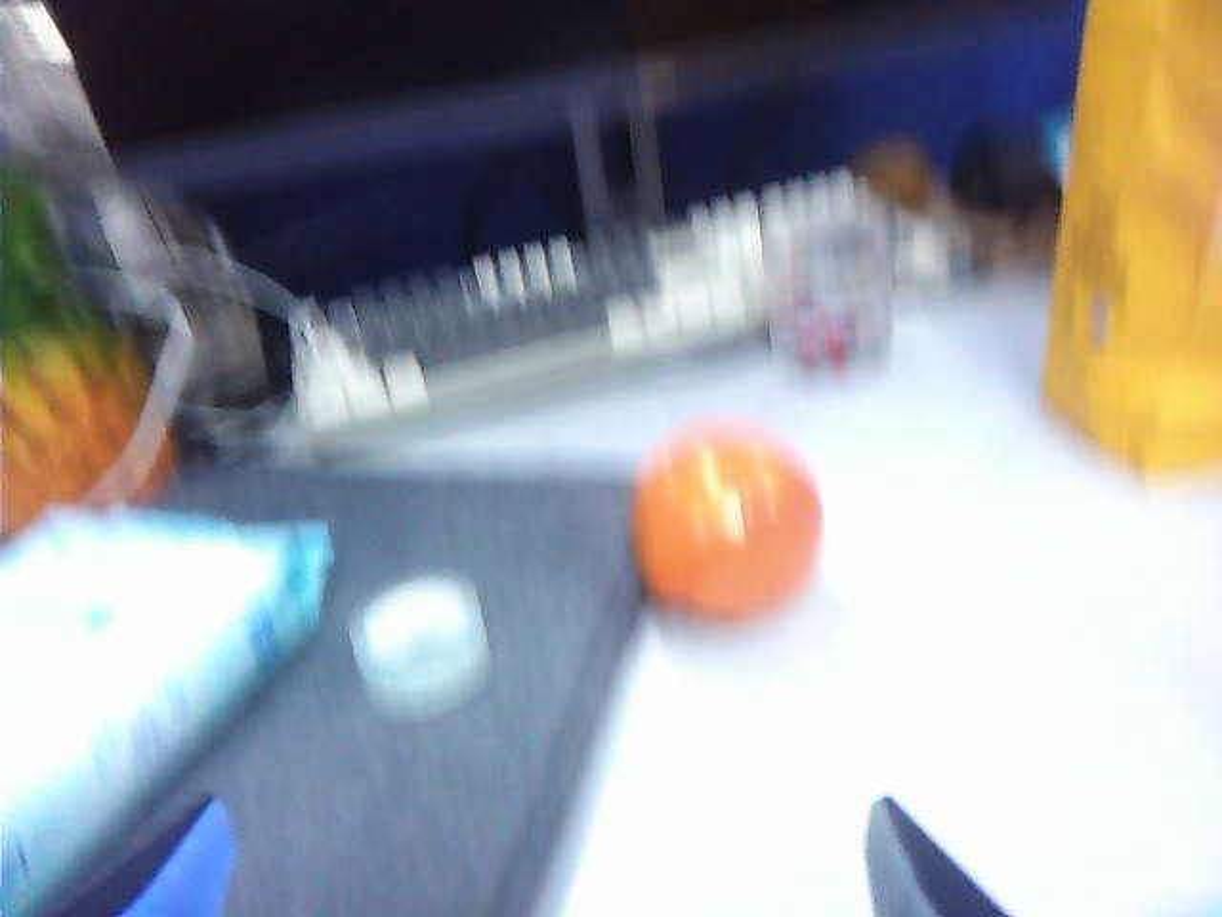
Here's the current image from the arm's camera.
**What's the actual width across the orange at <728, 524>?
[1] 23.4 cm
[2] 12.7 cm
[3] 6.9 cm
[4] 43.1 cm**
3

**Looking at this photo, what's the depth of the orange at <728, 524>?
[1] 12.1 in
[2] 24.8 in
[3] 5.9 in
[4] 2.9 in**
1

